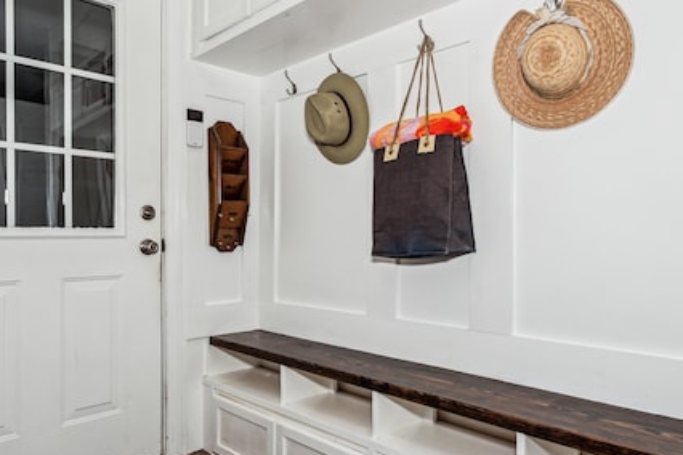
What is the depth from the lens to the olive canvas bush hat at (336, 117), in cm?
220.9
